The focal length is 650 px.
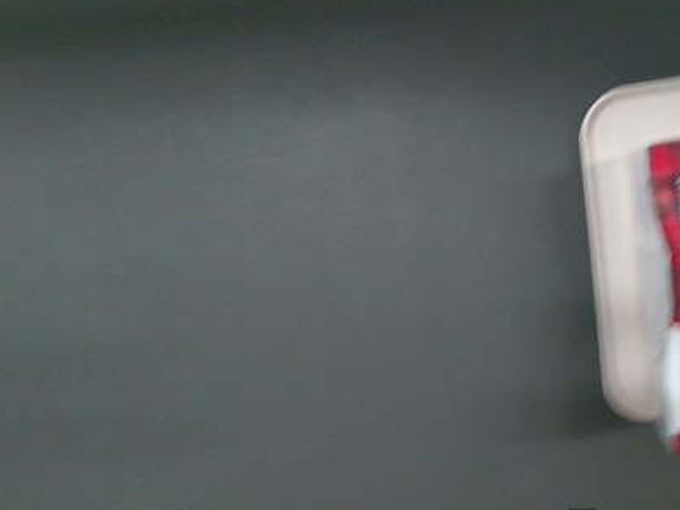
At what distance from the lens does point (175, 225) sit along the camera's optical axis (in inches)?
23.61

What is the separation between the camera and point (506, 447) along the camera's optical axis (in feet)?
1.77

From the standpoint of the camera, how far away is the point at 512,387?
0.53 meters

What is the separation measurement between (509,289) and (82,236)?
38.9 centimetres

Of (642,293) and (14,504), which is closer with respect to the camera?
(642,293)

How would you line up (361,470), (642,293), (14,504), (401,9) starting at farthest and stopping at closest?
(14,504)
(361,470)
(401,9)
(642,293)

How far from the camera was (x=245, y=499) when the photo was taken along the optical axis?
0.61 m

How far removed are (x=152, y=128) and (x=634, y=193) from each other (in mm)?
412

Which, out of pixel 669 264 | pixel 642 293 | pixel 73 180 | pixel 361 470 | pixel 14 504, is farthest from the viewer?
pixel 14 504

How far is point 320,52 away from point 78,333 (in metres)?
0.34

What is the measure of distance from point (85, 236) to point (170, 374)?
14.7 cm

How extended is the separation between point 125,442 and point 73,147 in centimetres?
27.8

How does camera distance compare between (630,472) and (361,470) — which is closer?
(630,472)

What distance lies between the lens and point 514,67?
0.51 meters

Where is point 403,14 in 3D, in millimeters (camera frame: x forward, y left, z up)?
(530, -52, 192)

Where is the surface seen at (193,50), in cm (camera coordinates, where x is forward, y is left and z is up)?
(57.9, 12.1, 17.1)

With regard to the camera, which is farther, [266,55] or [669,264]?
[266,55]

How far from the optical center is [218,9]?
0.57m

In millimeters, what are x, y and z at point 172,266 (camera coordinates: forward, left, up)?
(605, 149, -12)

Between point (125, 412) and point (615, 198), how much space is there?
486 mm

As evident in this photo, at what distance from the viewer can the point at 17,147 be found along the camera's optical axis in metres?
0.63

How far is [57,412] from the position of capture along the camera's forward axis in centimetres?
65.2

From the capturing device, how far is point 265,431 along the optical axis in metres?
0.60
